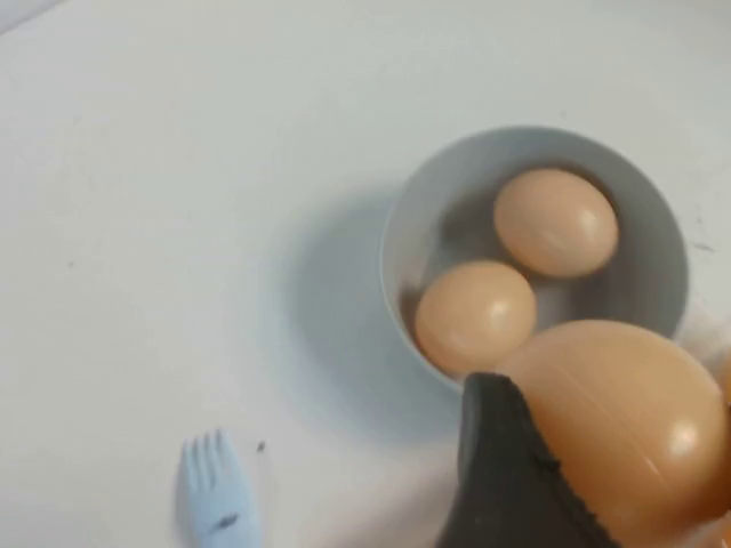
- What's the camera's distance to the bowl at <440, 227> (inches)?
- The bowl at <440, 227> sits about 13.0 in away.
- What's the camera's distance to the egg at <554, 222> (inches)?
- The egg at <554, 222> sits about 11.7 in away.
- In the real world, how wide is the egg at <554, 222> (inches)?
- 2.1 in wide.
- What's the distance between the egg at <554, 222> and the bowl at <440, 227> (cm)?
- My estimate is 5.6 cm.
